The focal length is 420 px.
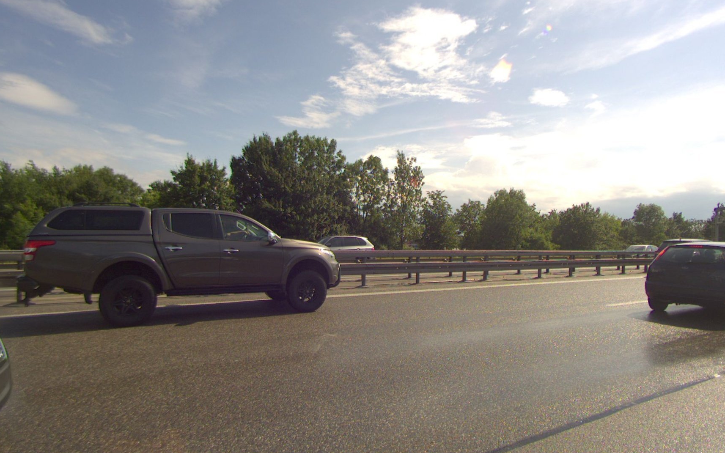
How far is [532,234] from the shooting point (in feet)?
180

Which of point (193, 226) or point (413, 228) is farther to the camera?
point (413, 228)

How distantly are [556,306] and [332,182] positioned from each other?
34006mm

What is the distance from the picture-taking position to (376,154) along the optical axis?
146 feet

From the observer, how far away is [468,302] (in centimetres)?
889

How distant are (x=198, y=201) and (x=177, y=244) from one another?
94.7ft

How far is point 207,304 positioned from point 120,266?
7.34 feet

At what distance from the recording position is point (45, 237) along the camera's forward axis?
604 centimetres

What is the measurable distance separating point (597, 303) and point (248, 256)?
7.63 meters

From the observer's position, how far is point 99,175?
52.1m

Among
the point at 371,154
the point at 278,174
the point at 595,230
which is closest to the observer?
the point at 278,174

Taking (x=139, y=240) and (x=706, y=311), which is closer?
(x=139, y=240)

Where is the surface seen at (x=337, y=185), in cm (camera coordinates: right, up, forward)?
(-243, 381, 4052)

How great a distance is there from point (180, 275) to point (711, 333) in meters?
9.25

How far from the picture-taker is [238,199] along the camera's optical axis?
131 feet

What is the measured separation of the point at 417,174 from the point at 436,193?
50.9ft

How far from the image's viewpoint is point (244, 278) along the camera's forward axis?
24.5 ft

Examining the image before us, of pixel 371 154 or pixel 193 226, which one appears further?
pixel 371 154

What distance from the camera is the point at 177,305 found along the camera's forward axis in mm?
8162

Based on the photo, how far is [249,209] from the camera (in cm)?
3614

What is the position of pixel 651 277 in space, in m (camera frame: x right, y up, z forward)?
(5.77, -0.98, 8.26)

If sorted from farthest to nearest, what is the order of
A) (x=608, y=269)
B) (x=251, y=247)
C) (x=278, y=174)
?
(x=278, y=174) → (x=608, y=269) → (x=251, y=247)

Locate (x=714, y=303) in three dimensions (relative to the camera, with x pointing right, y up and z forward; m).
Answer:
(6.30, -1.33, 7.39)
